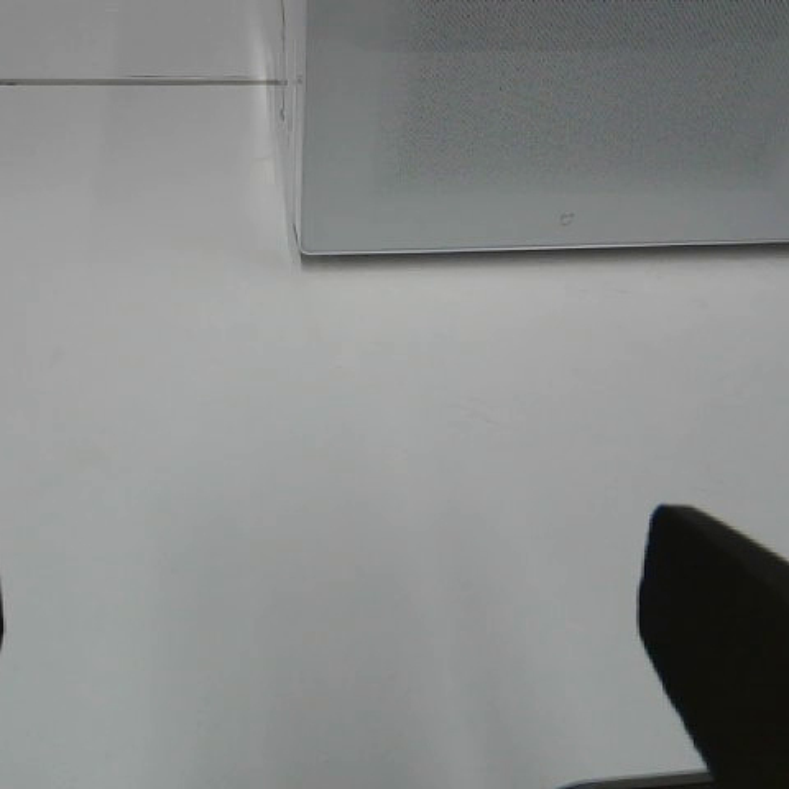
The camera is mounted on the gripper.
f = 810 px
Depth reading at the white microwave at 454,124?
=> 44.7cm
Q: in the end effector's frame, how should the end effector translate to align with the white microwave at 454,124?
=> 7.6cm to the right / 3.4cm up
